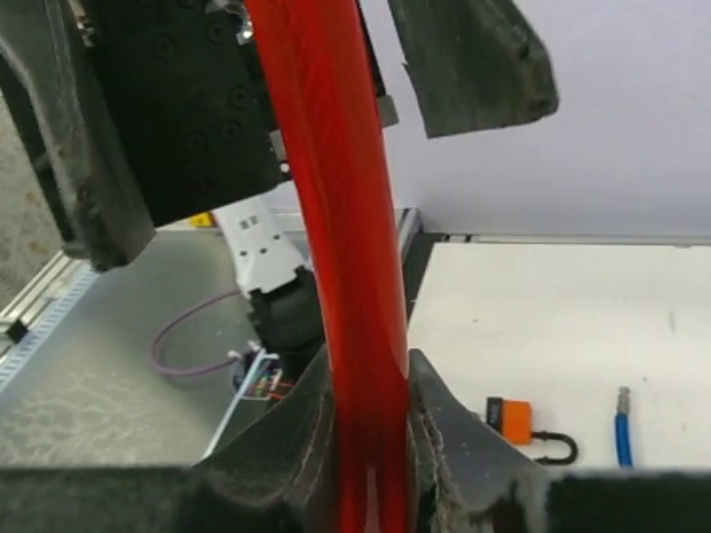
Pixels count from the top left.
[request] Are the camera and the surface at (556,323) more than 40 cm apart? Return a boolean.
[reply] True
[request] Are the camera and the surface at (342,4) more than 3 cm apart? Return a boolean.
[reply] True
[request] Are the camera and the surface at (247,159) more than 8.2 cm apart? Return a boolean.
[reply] True
